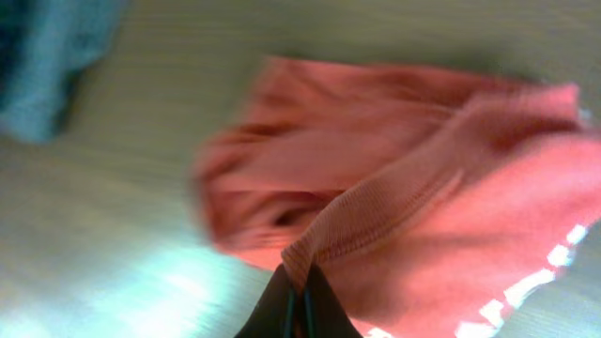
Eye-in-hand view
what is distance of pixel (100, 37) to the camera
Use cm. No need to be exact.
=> 39 centimeters
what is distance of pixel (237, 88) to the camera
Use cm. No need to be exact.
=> 31 centimeters
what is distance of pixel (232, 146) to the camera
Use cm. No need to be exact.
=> 28 centimeters
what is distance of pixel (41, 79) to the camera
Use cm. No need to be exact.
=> 37 centimeters
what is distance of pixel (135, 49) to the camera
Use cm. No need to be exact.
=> 38 centimeters
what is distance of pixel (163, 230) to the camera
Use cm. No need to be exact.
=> 35 centimeters
